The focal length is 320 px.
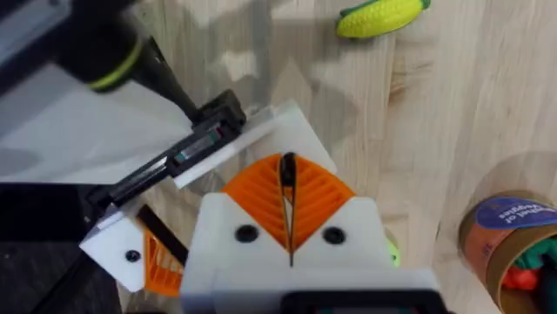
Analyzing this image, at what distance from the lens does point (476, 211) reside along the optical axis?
1.353 feet

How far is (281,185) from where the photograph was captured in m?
0.173

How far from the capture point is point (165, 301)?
0.463 m

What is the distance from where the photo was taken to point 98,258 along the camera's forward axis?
0.701 feet

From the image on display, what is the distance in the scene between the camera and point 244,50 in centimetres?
34.8

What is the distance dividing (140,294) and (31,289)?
5.711ft

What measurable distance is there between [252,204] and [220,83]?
23.1 cm

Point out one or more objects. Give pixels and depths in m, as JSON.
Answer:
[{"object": "vegetable", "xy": [383, 17], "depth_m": 0.310}]

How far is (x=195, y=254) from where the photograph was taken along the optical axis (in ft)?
0.416

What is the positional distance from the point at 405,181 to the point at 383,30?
7.52 inches

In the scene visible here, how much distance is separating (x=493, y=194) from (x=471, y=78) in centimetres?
16.1

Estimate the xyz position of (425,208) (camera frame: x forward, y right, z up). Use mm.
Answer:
(421, 189, -75)

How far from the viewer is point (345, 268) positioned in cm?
12.2

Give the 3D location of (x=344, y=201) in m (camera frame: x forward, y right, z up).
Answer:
(0.159, 0.031, -0.024)

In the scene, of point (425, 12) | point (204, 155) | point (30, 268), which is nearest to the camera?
point (204, 155)

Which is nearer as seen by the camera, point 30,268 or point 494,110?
point 494,110

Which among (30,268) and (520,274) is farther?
(30,268)

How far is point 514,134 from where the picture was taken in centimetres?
38.9
